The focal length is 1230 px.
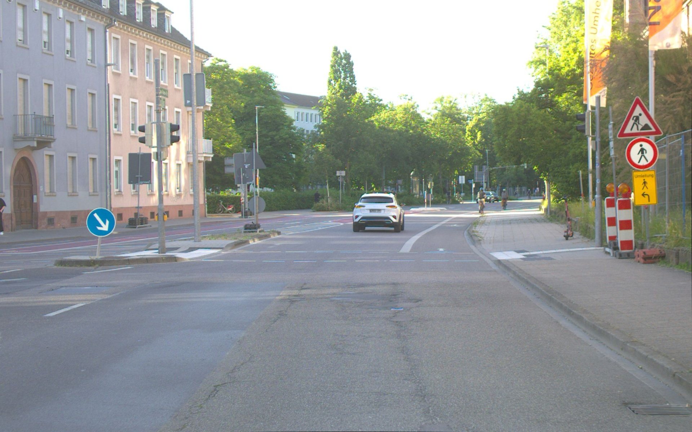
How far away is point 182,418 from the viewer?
27.3ft

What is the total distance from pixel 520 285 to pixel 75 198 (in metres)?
44.5

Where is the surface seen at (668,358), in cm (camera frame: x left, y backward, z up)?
(-284, -1082, -128)

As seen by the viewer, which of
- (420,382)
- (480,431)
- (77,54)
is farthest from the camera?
(77,54)

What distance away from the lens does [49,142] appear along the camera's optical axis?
189 ft

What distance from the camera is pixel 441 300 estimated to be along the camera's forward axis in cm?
1729

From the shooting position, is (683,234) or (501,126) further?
(501,126)

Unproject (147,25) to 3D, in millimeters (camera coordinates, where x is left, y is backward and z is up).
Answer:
(11274, -70982, 10633)

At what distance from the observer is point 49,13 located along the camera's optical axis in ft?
191

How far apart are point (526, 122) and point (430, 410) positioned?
4397 cm

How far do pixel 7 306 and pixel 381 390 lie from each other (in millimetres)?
8507

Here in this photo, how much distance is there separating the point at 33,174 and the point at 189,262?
33.3 meters

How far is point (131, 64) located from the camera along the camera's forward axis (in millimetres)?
69825

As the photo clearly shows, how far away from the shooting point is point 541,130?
52193 millimetres

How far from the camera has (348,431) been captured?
793 centimetres

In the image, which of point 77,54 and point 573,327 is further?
point 77,54

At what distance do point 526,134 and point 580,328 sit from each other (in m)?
39.1

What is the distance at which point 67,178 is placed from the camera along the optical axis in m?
60.4

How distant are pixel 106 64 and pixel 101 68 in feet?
2.45

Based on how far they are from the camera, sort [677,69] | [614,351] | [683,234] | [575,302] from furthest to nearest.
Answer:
[677,69] > [683,234] > [575,302] > [614,351]

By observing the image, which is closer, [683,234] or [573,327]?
[573,327]

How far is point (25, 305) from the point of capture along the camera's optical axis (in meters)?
16.6

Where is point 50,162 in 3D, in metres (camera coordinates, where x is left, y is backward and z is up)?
(13.83, -58.25, 2.28)
